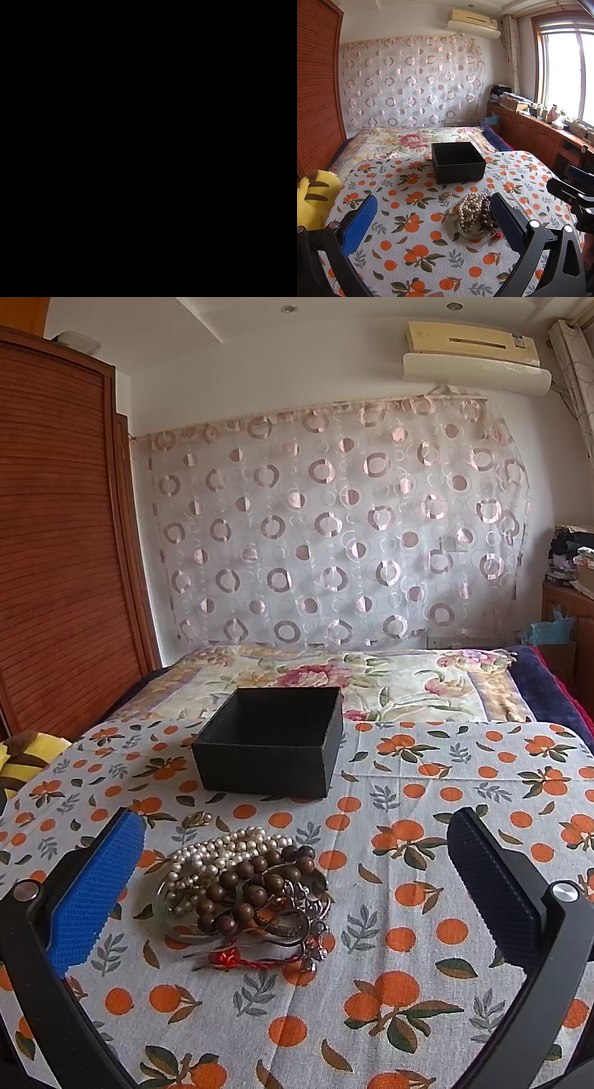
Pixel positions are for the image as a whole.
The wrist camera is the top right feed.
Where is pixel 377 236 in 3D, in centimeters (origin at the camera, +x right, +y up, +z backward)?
(-12.2, -16.2, -19.9)

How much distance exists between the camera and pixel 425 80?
1.942m

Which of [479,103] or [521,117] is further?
[479,103]

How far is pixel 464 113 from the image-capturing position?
2.290 m

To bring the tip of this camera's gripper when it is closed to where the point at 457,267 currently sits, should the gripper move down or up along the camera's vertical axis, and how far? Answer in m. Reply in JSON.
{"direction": "down", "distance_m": 0.146}

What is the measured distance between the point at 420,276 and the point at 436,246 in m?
0.064

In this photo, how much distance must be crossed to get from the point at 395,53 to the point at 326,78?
1274 millimetres

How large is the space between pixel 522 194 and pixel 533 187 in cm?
5.7

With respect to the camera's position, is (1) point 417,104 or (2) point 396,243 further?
(1) point 417,104

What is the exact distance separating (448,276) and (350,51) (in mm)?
2563

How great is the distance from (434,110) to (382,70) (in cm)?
105.2

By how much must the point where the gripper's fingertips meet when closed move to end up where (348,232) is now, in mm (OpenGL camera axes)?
(-43, -5, 74)

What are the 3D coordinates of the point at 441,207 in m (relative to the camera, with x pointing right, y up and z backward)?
(-0.008, -0.126, -0.281)

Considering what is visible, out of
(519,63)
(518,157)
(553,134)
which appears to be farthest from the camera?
(519,63)

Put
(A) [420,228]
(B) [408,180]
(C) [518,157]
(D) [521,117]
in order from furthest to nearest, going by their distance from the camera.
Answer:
1. (D) [521,117]
2. (C) [518,157]
3. (B) [408,180]
4. (A) [420,228]

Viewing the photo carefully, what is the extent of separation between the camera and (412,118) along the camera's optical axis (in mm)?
2150

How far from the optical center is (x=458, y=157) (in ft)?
1.485

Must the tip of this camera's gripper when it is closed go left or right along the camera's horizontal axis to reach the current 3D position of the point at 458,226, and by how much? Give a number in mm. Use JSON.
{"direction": "right", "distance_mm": 37}

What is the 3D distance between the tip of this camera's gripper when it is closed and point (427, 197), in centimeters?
19.5

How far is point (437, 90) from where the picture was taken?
2057mm

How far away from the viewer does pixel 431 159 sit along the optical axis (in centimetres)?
45.6

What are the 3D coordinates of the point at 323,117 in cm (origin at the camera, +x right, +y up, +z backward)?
(-90.8, 25.4, -74.2)

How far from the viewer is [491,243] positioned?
0.664ft

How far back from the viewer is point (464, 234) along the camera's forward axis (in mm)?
217

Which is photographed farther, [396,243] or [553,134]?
[553,134]

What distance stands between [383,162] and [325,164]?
0.760 m

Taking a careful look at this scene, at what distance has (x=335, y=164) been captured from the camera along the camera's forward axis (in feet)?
2.359
